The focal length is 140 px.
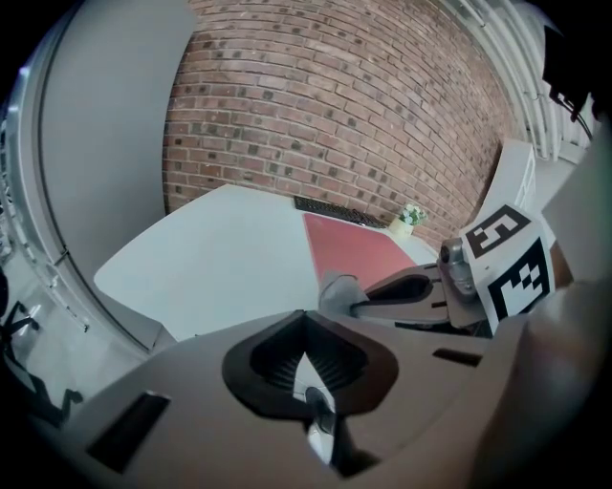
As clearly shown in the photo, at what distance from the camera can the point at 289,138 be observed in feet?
1.694

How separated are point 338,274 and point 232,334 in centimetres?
12.0

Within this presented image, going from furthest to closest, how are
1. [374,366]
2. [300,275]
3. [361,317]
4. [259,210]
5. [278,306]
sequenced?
[259,210]
[300,275]
[278,306]
[361,317]
[374,366]

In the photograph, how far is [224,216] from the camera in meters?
0.333

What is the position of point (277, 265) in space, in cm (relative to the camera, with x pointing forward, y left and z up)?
(24.6, 4.5, -4.2)

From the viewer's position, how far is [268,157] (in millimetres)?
549

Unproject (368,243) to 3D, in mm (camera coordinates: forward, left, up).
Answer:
(452, -215, -6)

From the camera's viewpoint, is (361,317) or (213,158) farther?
(213,158)

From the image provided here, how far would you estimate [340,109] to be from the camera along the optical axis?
1.516ft

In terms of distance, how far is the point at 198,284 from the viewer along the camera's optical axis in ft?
0.538

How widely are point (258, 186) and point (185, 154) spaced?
0.384 metres

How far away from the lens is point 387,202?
0.716 meters

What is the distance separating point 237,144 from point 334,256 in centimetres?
58.6

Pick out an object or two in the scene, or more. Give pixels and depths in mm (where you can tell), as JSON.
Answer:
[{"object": "cloth", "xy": [338, 287], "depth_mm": 147}, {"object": "brick wall", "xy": [335, 104]}]

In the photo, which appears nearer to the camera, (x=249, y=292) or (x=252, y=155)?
(x=249, y=292)

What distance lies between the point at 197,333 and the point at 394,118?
0.932 meters

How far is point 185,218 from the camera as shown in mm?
276

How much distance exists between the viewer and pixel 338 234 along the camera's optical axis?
1.427 feet
